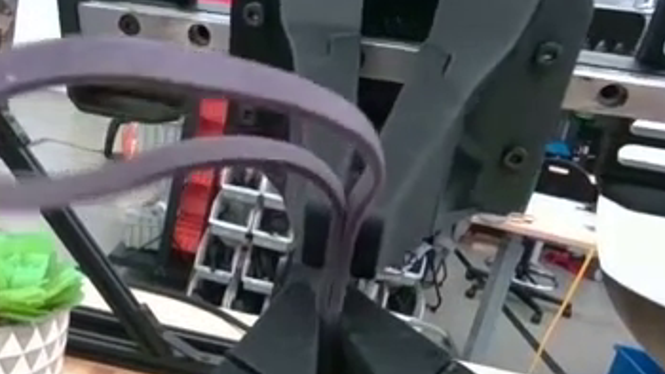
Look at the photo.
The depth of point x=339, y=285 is 0.1 metres.
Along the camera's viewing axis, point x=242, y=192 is 2.4 metres out.
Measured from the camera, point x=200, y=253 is 2.3 metres away.
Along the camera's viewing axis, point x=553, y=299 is 3.8 metres out.
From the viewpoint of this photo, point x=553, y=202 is 2.7 metres away.
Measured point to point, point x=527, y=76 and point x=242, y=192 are 2.3 metres apart.
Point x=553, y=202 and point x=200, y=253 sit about 1.5 metres from each other.
